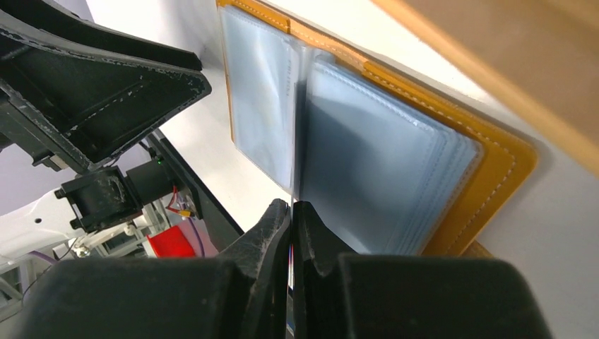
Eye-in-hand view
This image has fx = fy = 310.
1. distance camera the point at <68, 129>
15.9cm.
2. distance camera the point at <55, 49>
14.1cm.
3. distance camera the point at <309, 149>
14.6cm.
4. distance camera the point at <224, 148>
27.7cm.
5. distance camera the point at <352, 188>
13.3cm.
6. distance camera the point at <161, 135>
49.5cm.
